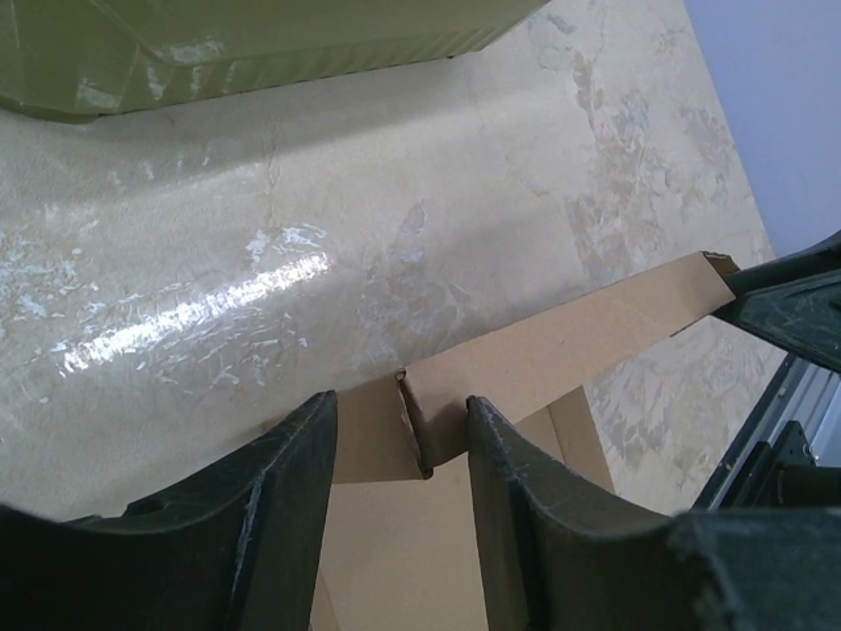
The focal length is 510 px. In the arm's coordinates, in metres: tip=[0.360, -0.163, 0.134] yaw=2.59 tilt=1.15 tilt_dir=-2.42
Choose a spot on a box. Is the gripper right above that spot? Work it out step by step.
Box: at (398, 555)
Where the gripper would land: (400, 404)
Gap right in the image ≈ 0.079 m
Gap up in the image ≈ -0.073 m
Image right, in the arm's axes = (cos(yaw), sin(yaw)) = (cos(2.59), sin(2.59)) = (-0.852, 0.524)
Image up, in the arm's axes = (-sin(yaw), cos(yaw)) = (-0.524, -0.852)
Move = gap right × image right + gap up × image up = 0.079 × (-0.852, 0.524) + (-0.073) × (-0.524, -0.852) = (-0.029, 0.104) m
New position = tip + move = (0.360, -0.163) + (-0.029, 0.104) = (0.331, -0.059) m
Distance to move = √((-0.029)² + 0.104²) = 0.108 m
Lined up (within 0.02 m)? 0.108 ≥ 0.02, so no
